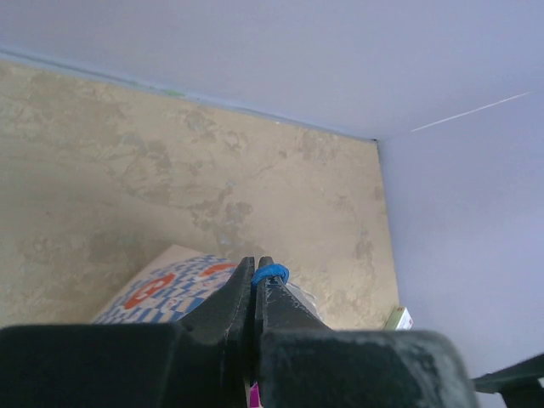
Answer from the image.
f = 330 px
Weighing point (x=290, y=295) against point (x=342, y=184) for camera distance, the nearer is point (x=290, y=295).
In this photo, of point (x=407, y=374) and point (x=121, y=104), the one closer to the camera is point (x=407, y=374).
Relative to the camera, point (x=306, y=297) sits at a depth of 25.7 in.
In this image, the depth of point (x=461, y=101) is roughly 30.7 in.
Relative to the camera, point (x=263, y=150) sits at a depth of 26.1 in.
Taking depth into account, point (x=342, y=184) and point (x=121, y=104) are 21.0 in apart.
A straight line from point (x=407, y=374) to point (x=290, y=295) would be 2.7 in long.
